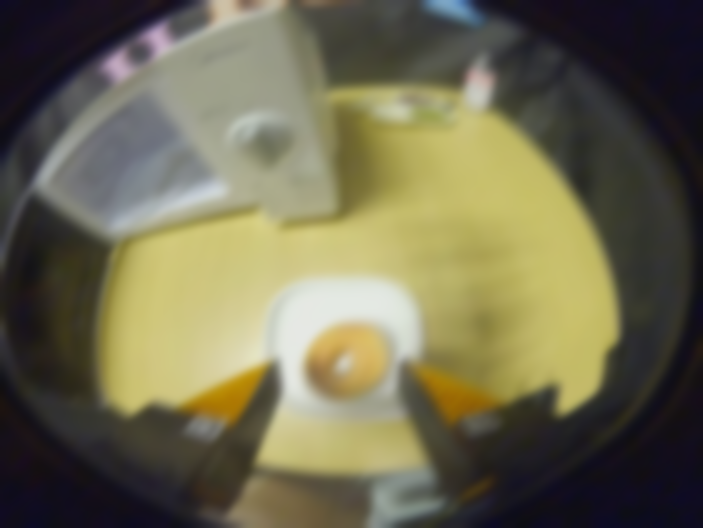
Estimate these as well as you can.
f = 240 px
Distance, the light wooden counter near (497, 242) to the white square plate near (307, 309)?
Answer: approx. 22.5 cm
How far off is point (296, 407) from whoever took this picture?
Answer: approx. 18.0 cm
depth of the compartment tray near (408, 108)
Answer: approx. 33.3 cm
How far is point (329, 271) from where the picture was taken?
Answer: approx. 23.7 cm
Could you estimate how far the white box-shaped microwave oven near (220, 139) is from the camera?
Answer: approx. 12.9 cm
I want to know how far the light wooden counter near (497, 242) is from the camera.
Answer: approx. 23.0 cm
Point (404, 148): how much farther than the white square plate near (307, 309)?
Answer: approx. 7.8 cm
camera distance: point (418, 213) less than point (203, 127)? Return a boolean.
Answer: false
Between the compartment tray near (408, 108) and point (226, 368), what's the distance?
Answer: approx. 53.3 cm
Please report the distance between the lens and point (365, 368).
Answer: approx. 17.1 cm
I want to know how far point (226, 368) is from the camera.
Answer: approx. 20.4 cm
